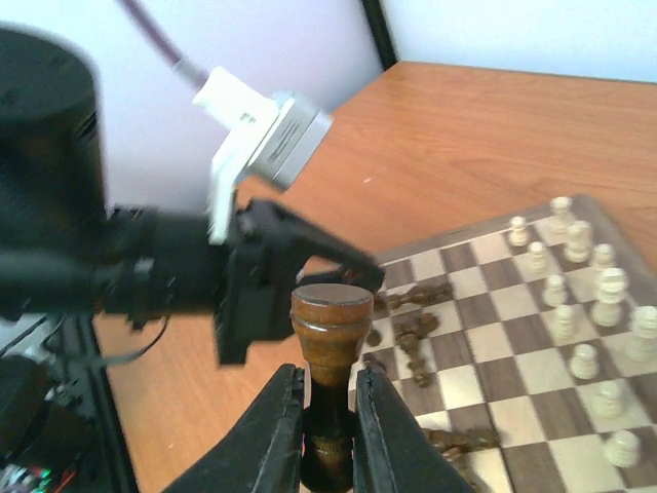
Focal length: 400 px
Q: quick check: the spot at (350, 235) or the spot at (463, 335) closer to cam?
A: The spot at (463, 335).
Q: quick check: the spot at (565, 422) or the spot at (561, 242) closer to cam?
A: The spot at (565, 422).
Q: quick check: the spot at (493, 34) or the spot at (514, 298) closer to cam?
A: The spot at (514, 298).
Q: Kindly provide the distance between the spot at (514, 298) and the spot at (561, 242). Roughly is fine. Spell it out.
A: Seven centimetres.
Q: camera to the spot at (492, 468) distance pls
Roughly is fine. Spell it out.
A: Twenty-six centimetres.
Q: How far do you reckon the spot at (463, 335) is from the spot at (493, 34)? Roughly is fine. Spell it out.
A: Fifty-one centimetres.
